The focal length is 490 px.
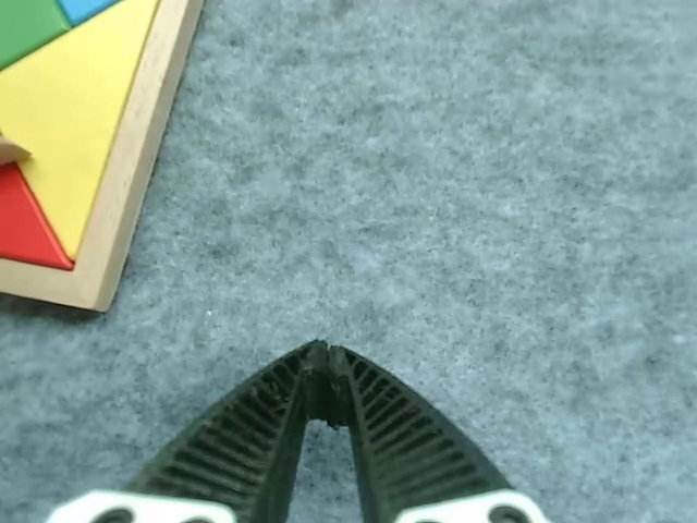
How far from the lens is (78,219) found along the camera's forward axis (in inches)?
5.62

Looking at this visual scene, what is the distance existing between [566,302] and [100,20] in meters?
0.168

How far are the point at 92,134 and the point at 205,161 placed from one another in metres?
0.033

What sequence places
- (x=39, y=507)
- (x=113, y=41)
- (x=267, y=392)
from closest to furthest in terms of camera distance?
(x=267, y=392) → (x=39, y=507) → (x=113, y=41)

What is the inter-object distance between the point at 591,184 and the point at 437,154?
4.7 cm

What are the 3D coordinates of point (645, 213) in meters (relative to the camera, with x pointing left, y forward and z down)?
(-0.084, 0.146, -0.014)

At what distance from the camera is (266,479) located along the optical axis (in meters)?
0.082

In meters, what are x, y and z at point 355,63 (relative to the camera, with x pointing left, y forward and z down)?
(0.002, 0.160, -0.065)

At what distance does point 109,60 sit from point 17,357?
94 mm

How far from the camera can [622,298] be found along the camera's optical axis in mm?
141

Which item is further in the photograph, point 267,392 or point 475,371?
point 475,371

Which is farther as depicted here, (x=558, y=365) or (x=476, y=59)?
(x=476, y=59)

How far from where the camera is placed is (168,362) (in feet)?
0.463

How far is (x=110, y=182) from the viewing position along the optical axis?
146 mm

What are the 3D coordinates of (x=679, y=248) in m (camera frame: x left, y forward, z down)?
(-0.092, 0.143, -0.004)

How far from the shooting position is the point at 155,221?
0.152 m

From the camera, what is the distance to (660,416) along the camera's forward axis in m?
0.134

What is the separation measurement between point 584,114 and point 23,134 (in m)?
0.172

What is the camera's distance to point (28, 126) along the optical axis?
0.149 m

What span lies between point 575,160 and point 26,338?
6.76 inches

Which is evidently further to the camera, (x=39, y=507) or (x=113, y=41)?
(x=113, y=41)

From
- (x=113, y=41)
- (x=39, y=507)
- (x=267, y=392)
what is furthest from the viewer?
(x=113, y=41)

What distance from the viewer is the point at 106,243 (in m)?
0.143
